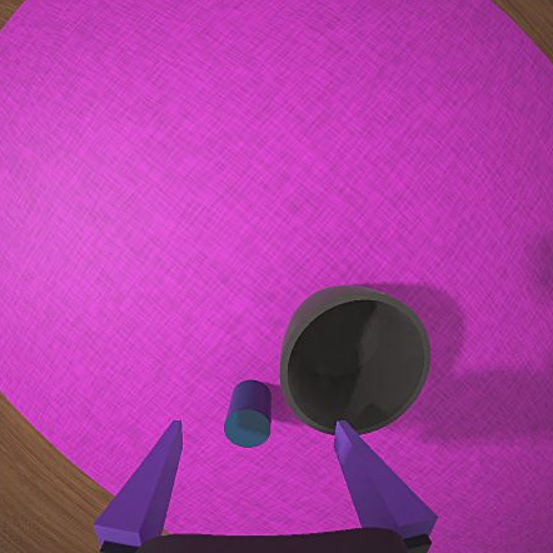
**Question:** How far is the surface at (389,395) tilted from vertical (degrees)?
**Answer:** approximately 4 deg

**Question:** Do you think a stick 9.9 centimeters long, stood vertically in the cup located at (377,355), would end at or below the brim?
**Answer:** no

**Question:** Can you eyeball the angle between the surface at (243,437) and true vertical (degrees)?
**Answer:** approximately 90 deg

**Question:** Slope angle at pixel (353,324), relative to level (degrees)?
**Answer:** approximately 0 deg

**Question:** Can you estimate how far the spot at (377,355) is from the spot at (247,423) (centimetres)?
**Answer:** approximately 9.7 centimeters

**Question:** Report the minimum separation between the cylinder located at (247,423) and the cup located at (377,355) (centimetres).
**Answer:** approximately 2.3 centimeters

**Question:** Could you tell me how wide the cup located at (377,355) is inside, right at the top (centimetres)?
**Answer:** approximately 7.3 centimeters

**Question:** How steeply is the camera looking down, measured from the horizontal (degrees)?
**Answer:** approximately 83 deg

